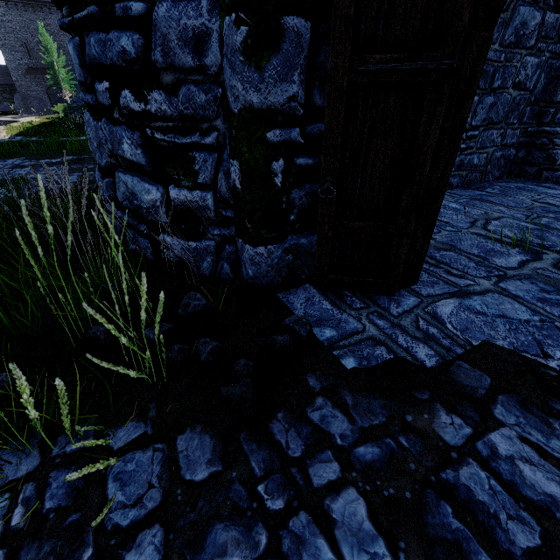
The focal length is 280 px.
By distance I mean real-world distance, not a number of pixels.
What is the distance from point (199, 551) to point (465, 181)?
770 cm

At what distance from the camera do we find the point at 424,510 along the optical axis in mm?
1334

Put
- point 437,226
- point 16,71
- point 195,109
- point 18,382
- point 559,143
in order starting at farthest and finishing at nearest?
point 16,71, point 559,143, point 437,226, point 195,109, point 18,382

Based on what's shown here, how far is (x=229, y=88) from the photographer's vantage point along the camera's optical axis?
2053 mm

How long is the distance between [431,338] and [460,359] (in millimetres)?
253

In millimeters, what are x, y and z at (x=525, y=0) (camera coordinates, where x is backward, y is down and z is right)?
(-4777, -4770, 4188)

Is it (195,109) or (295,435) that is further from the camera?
(195,109)

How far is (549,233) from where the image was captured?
4.17m

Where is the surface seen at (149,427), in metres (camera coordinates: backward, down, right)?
(-1.68, 0.88, -0.79)

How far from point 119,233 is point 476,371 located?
4124 millimetres

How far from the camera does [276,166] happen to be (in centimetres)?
221

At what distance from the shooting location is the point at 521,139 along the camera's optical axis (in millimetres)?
6711

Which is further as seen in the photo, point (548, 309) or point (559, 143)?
point (559, 143)

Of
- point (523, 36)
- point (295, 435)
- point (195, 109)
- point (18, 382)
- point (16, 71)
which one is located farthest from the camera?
point (16, 71)

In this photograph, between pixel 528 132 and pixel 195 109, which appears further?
pixel 528 132

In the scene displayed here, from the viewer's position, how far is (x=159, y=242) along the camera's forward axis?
3.15 m

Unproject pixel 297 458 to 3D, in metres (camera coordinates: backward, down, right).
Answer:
(-1.54, 0.98, 0.10)

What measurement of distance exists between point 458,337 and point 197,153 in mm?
2830

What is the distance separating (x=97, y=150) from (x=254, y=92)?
2.45 meters

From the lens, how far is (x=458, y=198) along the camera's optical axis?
18.7 feet

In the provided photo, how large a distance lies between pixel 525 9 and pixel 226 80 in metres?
6.33

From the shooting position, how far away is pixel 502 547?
1.22 metres

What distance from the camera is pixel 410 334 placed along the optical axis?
2350mm
